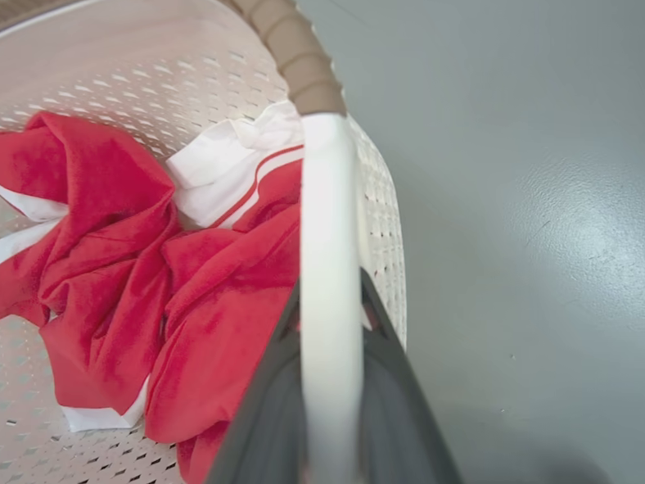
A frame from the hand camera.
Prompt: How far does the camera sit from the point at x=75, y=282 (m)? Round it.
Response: 0.21 m

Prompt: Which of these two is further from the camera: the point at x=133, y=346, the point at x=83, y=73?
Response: The point at x=133, y=346

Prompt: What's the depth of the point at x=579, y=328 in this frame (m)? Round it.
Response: 0.35 m

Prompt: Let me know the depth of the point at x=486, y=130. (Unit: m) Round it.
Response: 0.36 m

